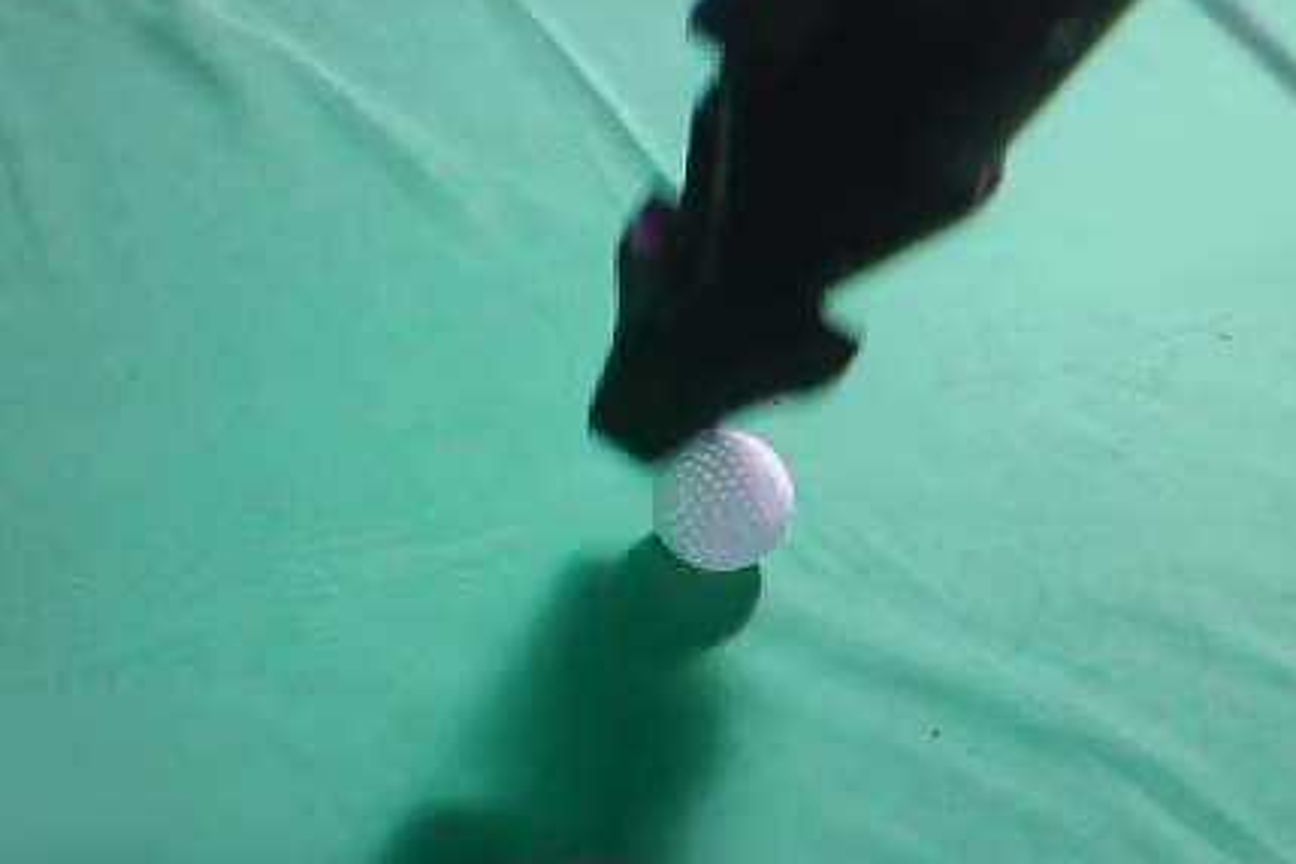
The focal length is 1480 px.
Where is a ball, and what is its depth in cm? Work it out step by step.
Pixel: (723, 493)
Edges: (673, 552), (776, 450)
Span in the image = sqrt((776 - 673)^2 + (552 - 450)^2) = 145 px
Physical span: about 4.0 cm
Depth = focal length * physical span / span in the image = 1480 * 4.0 / 145 = 40.8 cm
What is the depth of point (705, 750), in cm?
38.8
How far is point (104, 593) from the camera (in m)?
0.41
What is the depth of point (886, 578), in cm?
42.9
